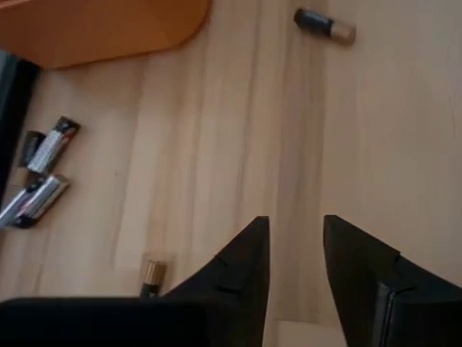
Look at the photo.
Trimming the picture strip by strip from its top, does the smaller battery located at (x=48, y=192) survive longer than the black-and-copper cylindrical battery located at (x=312, y=20)?
Answer: Yes.
Is the smaller battery located at (x=48, y=192) inside a full-height crop that spans from the image's right edge to the gripper?
Answer: No.
If the gripper ignored the item closer to the image's top edge, which of the smaller battery located at (x=48, y=192) or the black-and-copper cylindrical battery located at (x=312, y=20) would it pick?
Answer: The smaller battery.
Splitting the image with a vertical line between the smaller battery located at (x=48, y=192) and the black-and-copper cylindrical battery located at (x=312, y=20), is the black-and-copper cylindrical battery located at (x=312, y=20) in the right or left part?
Answer: Right.
